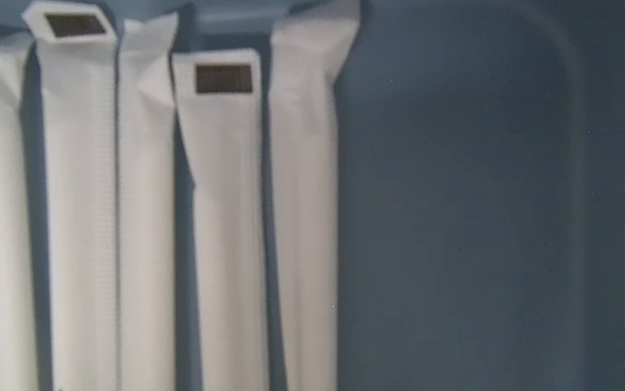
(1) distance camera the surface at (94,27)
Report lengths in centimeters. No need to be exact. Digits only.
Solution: 9
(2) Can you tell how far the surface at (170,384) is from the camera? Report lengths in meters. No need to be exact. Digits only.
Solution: 0.09
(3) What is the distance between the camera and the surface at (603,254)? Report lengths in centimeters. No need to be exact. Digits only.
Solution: 8
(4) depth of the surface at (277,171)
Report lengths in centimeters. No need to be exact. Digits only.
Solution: 9
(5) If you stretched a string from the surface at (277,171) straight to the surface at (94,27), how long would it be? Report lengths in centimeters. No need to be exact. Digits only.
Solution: 4
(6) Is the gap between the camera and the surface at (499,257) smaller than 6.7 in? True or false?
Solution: True.
